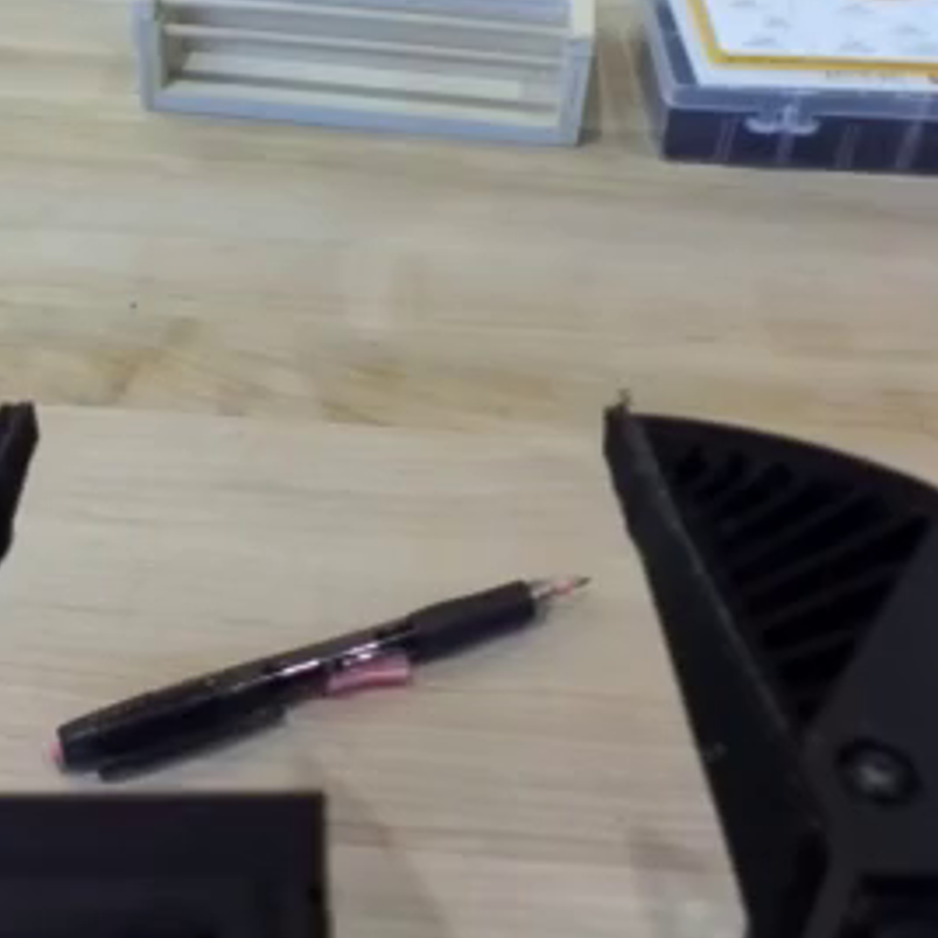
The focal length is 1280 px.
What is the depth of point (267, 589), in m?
0.354
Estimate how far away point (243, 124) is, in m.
0.538
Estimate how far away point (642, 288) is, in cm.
45.6
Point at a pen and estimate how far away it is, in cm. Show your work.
Pixel: (218, 705)
Edge pixels: (59, 761), (585, 581)
Size in the image = sqrt((585 - 59)^2 + (761 - 581)^2) = 556 px
Actual size ≈ 14.7 cm
Distance from the camera = focal length * actual size / size in the image = 1280 * 14.7 / 556 = 33.8 cm
